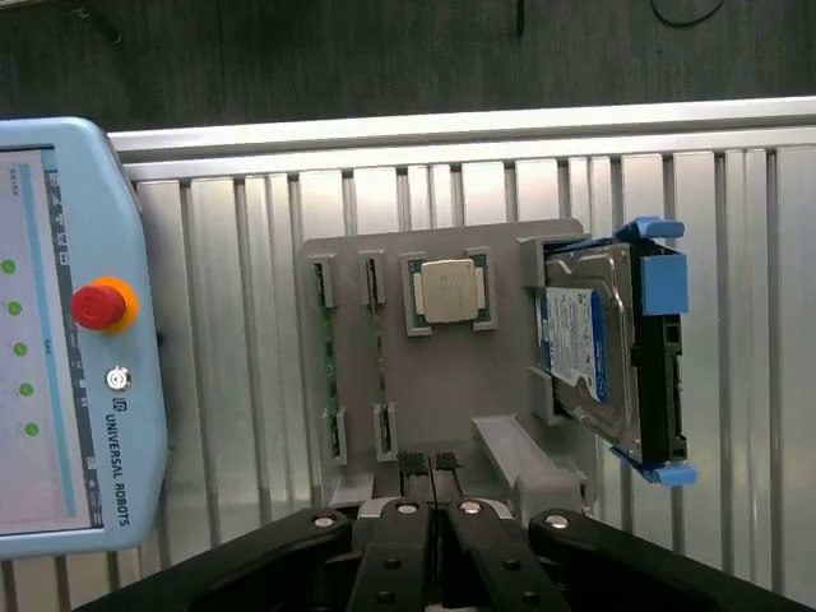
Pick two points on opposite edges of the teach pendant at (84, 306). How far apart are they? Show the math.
Actual span ≈ 29.3 cm
Opposite edges: (84, 120), (84, 552)
Span in the image = 552 − 120 = 432 px
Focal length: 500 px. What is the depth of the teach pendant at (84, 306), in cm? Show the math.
Depth = focal length × actual span / span in the image = 500 × 29.3 / 432 = 33.9 cm
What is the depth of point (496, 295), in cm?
36.9
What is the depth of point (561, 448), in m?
0.377
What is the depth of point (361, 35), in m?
1.208
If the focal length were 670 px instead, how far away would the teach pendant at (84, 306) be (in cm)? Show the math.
Depth = focal length × actual span / span in the image = 670 × 29.3 / 432 = 45.4 cm
